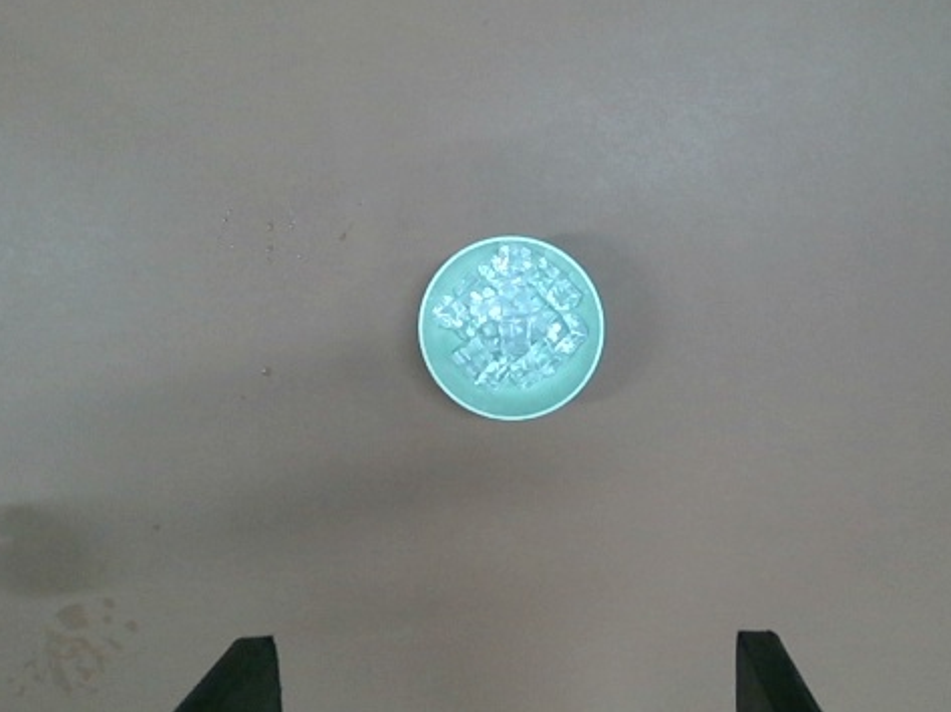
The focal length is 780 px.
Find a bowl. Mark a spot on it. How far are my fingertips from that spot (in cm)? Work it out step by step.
Where the fingertips would meet: at (508, 648), depth: about 16.4 cm
Bowl: at (507, 401), depth: about 59.4 cm
Ahead = object depth - fingertip depth = 59.4 - 16.4 = 43.0 cm
Right of the fingertips: about -2.9 cm
Down from the fingertips: about -3.2 cm
Straight-line distance = sqrt(ahead^2 + right^2 + down^2) = sqrt(43.0^2 + (-2.9)^2 + (-3.2)^2) = 43.2 cm
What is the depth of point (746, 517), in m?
0.645
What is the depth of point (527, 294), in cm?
58.4
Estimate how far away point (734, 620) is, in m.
0.662
